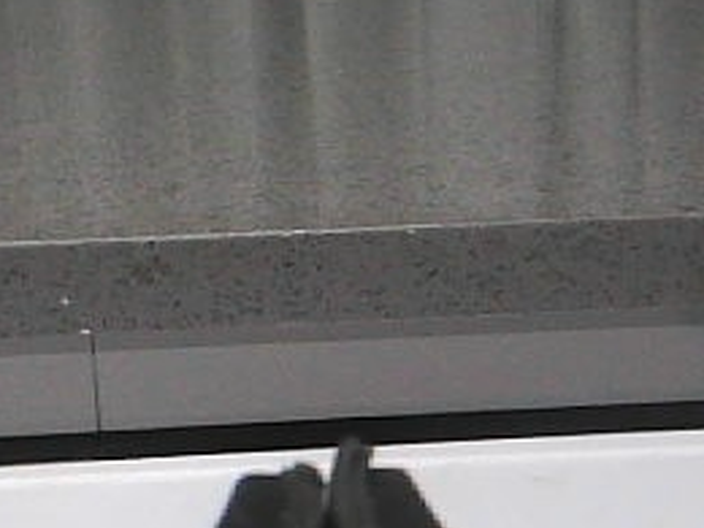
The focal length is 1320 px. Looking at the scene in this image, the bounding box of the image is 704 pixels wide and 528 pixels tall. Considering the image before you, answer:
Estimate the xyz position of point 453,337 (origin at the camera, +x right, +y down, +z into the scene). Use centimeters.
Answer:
(4.1, 3.0, 54.0)

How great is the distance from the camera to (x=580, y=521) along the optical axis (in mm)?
493

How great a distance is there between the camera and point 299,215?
0.527 m

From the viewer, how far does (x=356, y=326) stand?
52.8cm

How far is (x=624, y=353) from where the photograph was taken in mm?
550

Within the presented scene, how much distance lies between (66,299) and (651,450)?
0.791ft

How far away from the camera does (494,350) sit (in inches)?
21.48

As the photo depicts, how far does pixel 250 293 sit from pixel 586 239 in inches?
5.19

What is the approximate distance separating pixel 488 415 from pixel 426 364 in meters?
0.038

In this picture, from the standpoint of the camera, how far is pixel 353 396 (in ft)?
1.807

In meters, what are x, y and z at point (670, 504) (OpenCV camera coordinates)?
(0.119, 0.090, 0.501)

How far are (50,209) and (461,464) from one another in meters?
0.197

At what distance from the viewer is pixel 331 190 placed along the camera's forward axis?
1.825 ft

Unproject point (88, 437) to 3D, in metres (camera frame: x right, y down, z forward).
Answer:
(-0.110, 0.072, 0.550)

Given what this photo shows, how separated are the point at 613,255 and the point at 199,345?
16.7 cm

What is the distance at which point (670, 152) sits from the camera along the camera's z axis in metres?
0.595

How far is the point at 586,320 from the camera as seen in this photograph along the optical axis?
53.8 cm
